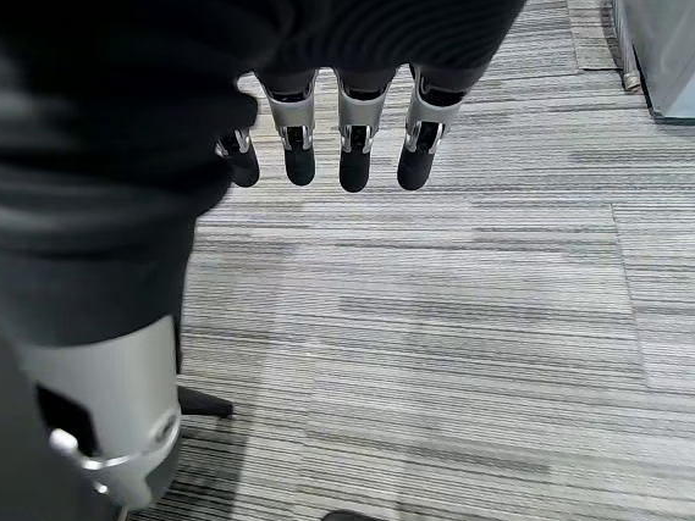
**What's the length of the vector from the spot at (x=680, y=400) to the spot at (x=407, y=244) (millimeters)? Digits only.**
420

**Compute the norm of the vector from the spot at (x=37, y=188) to the spot at (x=424, y=1). [millimeters] Digits only.**
66

**Need the closer of the spot at (x=424, y=1) and the spot at (x=560, y=370) to the camera.**
spot at (x=424, y=1)

**The spot at (x=345, y=197) is how far from the camera (millimeters)? Digits only.**
744

**I'd like the distance from the camera to the spot at (x=680, y=400). [millimeters] Digits only.**
521

